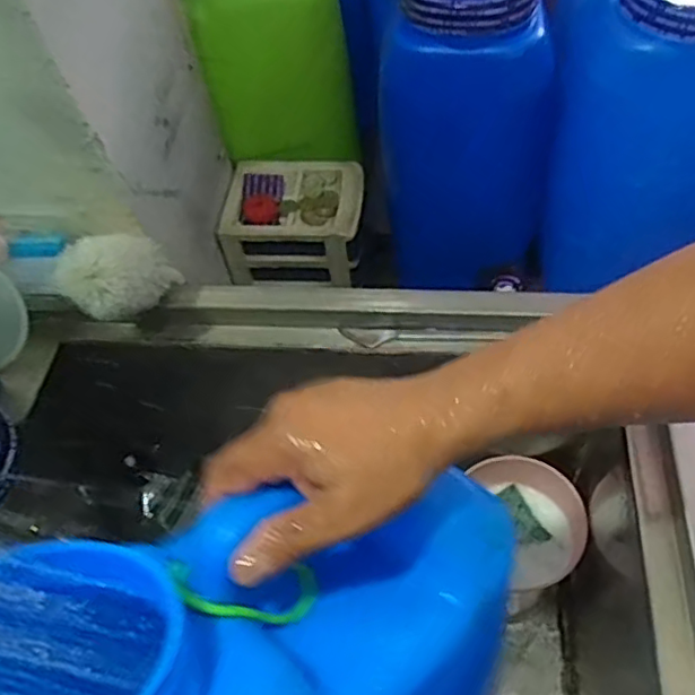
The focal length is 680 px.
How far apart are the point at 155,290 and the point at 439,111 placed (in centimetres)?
34.9

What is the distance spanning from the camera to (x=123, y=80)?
59.3 cm

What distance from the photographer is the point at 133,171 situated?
2.018ft

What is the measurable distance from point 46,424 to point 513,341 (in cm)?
58.6

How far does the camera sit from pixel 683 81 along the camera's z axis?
1.928 feet

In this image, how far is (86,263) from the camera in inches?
22.95

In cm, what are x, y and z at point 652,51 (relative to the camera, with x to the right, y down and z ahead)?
(27.2, -26.5, 57.5)

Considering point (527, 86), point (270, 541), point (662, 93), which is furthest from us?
point (527, 86)

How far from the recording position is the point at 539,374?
0.321 m

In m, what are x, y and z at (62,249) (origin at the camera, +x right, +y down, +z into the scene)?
(-0.239, -0.084, 0.611)

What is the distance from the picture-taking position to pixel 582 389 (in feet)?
1.040

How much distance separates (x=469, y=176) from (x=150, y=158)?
349 mm

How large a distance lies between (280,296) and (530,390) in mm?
354

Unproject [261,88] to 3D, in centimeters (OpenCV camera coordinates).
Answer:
(-10.1, -31.4, 83.8)

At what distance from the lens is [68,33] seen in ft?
1.675

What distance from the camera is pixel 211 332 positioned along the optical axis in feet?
2.127

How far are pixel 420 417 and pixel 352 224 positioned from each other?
0.517 meters

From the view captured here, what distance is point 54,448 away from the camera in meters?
0.769

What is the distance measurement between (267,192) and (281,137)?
0.091 m

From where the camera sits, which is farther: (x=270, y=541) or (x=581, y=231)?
(x=581, y=231)

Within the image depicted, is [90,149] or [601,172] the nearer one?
[90,149]

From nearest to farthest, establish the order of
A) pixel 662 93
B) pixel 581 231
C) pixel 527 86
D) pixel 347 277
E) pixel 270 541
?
pixel 270 541, pixel 662 93, pixel 527 86, pixel 581 231, pixel 347 277
